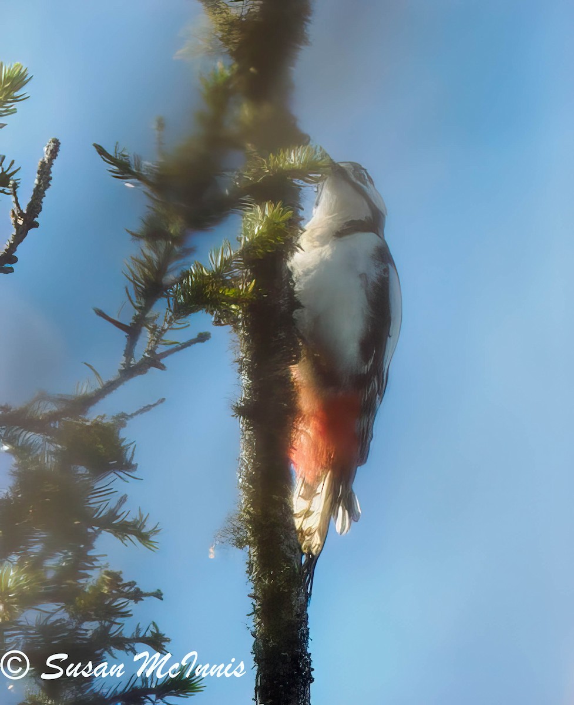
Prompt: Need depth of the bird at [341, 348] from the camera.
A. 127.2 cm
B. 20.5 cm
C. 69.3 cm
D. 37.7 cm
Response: D.

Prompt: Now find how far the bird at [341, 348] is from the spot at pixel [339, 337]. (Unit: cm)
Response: 0.6 cm.

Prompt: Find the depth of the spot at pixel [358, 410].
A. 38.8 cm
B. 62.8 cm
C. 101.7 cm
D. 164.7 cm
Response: A.

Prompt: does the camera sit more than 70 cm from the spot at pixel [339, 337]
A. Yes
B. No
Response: B.

